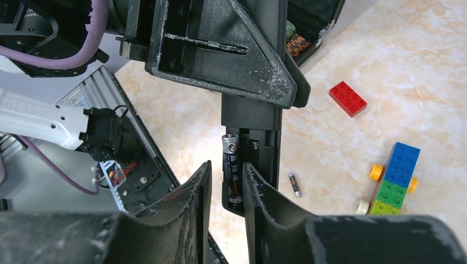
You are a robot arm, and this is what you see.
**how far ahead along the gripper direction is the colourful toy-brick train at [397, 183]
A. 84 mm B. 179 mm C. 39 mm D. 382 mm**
A

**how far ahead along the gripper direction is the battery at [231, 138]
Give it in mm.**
6 mm

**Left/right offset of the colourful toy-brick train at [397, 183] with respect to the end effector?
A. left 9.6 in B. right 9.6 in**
B

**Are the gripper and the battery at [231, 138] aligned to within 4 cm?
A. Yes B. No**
A

